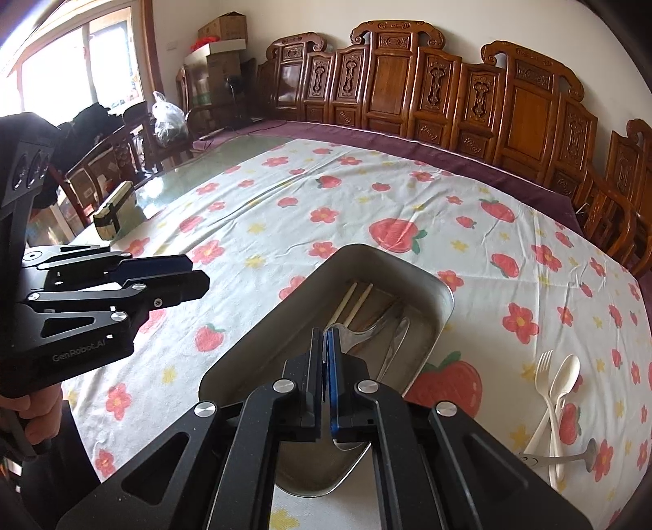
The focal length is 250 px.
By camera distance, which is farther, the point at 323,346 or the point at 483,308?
the point at 483,308

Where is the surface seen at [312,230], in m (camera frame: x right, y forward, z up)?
(-0.018, 0.358, 0.064)

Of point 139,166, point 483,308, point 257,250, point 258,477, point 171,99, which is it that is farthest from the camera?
point 171,99

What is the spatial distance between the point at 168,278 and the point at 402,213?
34.9 cm

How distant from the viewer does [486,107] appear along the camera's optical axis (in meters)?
0.749

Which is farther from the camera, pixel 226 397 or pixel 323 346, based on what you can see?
pixel 226 397

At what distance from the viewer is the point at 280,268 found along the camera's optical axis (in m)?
0.309

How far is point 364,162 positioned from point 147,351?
1.794ft

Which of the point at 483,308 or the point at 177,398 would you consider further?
the point at 483,308

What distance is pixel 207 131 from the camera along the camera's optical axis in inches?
53.49

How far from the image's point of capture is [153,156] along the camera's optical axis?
1053mm

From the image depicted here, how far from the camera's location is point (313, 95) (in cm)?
124.1

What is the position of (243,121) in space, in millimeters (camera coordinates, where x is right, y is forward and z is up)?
(-575, 1465, 1079)

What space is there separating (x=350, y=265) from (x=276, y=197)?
245 millimetres

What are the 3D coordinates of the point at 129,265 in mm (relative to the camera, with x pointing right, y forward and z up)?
(-121, 121, 6)

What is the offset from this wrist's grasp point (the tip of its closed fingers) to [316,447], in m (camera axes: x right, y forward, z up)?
(-0.008, 0.039, -0.102)

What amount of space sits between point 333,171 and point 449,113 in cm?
84.6

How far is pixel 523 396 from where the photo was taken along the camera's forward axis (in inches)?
6.67

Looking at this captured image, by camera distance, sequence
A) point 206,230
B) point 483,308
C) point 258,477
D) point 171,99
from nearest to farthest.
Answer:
point 258,477 < point 483,308 < point 206,230 < point 171,99

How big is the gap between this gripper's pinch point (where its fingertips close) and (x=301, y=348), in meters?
0.110

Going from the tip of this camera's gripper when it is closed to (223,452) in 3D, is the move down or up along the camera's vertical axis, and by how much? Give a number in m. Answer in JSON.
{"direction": "down", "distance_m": 0.018}

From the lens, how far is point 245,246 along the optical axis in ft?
1.126

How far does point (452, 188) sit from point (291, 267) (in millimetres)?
371

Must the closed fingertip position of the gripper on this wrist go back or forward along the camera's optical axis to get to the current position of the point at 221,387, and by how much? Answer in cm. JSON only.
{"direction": "forward", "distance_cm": 4.7}

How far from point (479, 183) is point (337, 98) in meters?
1.095

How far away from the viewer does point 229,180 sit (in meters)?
0.515

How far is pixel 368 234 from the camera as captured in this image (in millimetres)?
347
